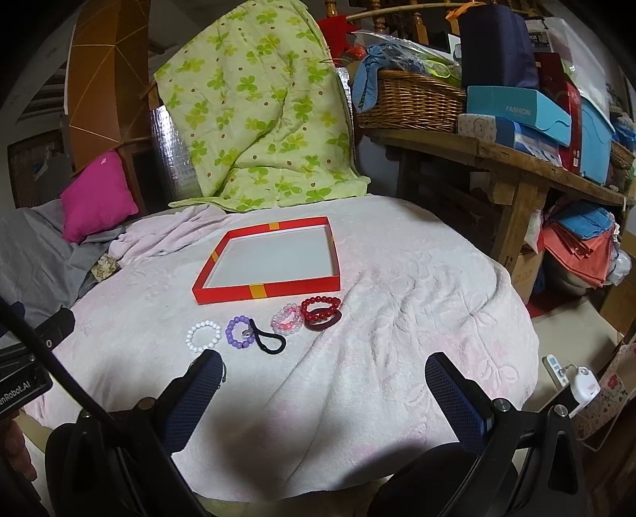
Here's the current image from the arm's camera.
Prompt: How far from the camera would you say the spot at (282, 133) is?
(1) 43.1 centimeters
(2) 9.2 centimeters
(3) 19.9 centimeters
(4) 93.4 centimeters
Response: (4) 93.4 centimeters

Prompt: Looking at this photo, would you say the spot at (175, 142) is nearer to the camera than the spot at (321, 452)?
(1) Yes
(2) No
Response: (2) No

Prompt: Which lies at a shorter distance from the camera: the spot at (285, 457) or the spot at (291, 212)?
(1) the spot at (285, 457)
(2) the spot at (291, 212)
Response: (1) the spot at (285, 457)

